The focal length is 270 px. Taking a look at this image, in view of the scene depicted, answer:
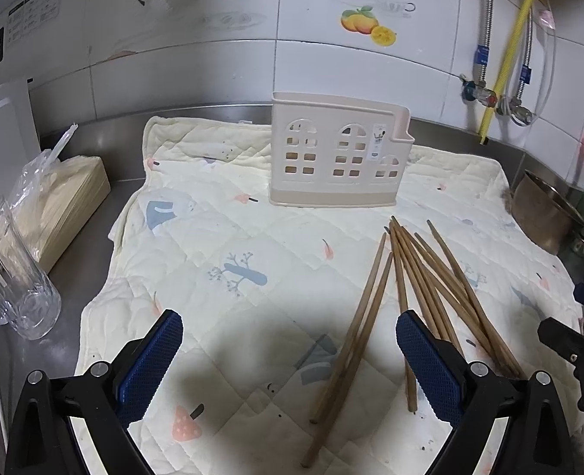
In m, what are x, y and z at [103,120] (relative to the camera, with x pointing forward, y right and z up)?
(0.341, -0.325, 0.202)

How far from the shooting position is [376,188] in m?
0.356

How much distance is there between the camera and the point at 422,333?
86 millimetres

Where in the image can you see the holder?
(337,159)

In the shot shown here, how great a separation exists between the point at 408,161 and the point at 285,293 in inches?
13.97

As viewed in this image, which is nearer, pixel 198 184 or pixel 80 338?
pixel 80 338

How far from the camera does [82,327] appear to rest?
17.2 cm

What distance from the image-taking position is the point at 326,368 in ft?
0.617

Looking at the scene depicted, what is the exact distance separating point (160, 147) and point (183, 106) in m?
0.077

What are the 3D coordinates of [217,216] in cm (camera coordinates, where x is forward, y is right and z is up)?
(32.3, -9.3, 2.6)

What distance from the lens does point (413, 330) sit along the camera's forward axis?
0.298 feet

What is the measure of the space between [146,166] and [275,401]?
389 mm

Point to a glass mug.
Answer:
(7,274)

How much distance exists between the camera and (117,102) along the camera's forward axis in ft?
1.136

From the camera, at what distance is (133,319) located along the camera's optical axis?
0.196 meters

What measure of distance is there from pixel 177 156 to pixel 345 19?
1.155 ft

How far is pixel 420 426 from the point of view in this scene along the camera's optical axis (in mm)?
146

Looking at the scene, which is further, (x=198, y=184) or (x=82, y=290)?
(x=198, y=184)

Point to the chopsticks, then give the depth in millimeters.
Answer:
(402, 289), 250 millimeters

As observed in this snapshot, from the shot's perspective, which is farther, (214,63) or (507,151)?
(507,151)
